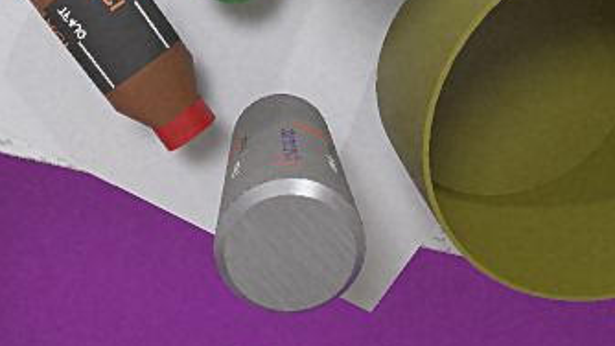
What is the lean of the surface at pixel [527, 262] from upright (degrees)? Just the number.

0

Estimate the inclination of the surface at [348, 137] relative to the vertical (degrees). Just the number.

90

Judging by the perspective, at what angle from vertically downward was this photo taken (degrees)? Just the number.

21

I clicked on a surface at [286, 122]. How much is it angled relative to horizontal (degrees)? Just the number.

90

